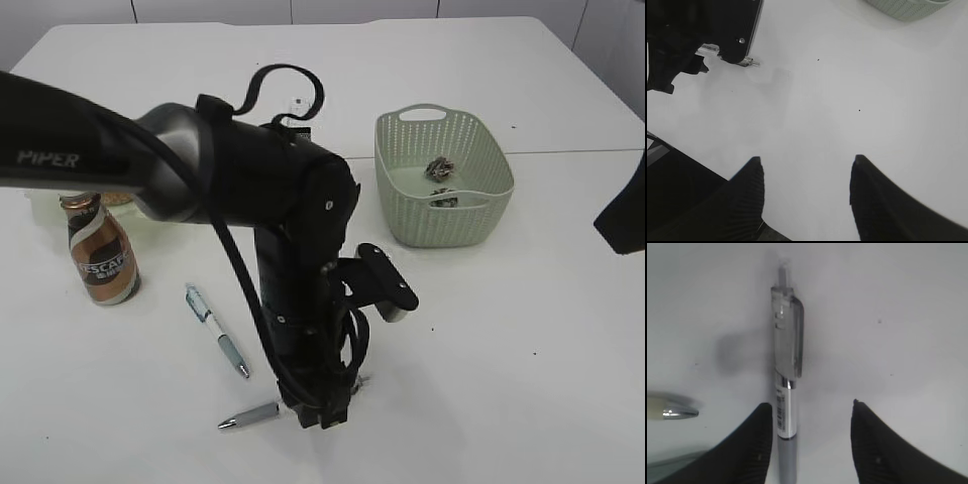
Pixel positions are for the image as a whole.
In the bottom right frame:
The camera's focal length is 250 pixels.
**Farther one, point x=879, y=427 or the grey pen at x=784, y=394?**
the grey pen at x=784, y=394

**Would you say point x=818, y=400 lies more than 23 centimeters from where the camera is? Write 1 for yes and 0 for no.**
0

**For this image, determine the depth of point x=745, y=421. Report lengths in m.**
approx. 0.10 meters

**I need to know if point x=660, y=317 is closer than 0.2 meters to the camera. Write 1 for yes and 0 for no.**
1

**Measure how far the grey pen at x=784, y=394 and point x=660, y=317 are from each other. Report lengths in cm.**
approx. 7 centimeters

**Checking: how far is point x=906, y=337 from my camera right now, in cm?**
approx. 13 centimeters

